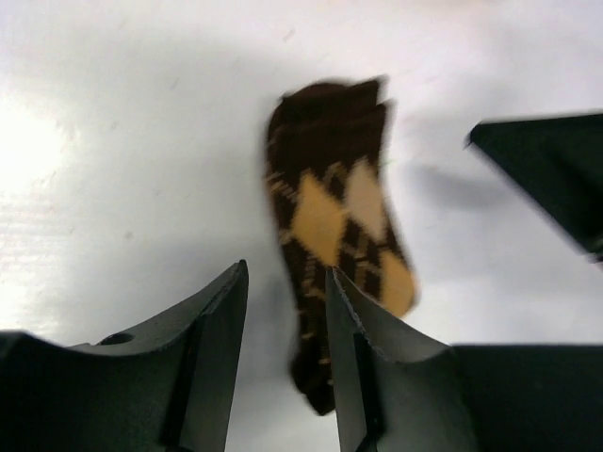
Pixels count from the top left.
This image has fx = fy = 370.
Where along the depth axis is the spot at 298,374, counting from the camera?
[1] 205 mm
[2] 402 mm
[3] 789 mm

[1] 205 mm

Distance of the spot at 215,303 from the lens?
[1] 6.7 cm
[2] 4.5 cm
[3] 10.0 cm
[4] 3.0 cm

[3] 10.0 cm

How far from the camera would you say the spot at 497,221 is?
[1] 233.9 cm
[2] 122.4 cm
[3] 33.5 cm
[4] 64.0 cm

[3] 33.5 cm

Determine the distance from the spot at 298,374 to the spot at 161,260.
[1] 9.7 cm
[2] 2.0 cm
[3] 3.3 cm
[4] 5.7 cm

[1] 9.7 cm

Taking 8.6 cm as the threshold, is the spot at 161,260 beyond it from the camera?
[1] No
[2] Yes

[2] Yes

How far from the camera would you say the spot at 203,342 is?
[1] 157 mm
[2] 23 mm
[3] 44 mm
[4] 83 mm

[4] 83 mm

